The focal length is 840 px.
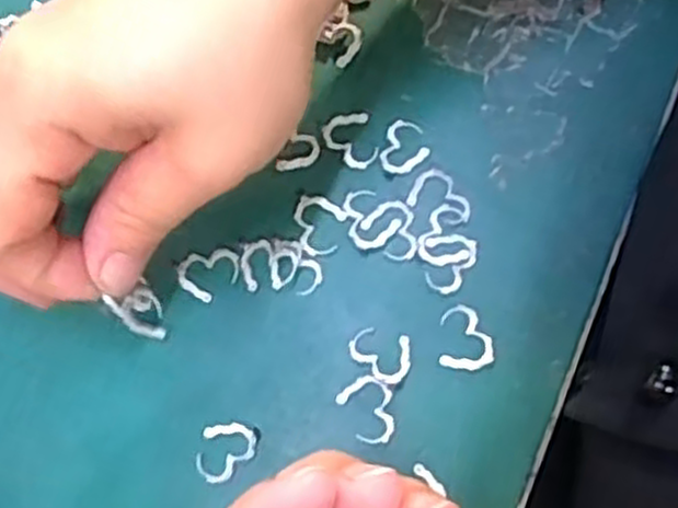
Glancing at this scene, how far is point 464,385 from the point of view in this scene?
245mm

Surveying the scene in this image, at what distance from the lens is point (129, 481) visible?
24.3 centimetres

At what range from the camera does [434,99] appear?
0.28 m

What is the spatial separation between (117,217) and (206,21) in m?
0.06

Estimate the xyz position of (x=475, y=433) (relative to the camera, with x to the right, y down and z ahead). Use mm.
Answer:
(40, 52, 242)

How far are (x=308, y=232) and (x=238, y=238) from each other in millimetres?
22

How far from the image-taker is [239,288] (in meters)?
0.26

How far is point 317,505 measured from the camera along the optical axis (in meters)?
0.18

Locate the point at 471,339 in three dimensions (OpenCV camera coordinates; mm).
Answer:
(39, 26, 249)

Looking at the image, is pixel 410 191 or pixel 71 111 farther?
pixel 410 191

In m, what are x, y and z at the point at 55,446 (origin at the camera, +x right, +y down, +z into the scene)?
(-0.083, 0.056, 0.247)

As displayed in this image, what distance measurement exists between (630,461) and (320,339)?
95 mm

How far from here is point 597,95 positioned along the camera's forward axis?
10.69 inches

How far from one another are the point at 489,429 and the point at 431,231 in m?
0.06

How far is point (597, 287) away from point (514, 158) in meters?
0.05

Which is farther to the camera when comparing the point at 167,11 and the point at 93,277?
the point at 93,277

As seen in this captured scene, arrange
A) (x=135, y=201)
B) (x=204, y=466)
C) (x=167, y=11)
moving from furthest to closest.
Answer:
(x=204, y=466) > (x=135, y=201) > (x=167, y=11)

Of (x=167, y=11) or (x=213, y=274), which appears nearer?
(x=167, y=11)

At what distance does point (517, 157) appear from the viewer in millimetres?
268

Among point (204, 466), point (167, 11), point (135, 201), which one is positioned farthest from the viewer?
point (204, 466)

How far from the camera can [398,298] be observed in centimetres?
25.5

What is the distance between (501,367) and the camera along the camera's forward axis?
246 millimetres

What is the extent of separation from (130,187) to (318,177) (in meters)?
0.07
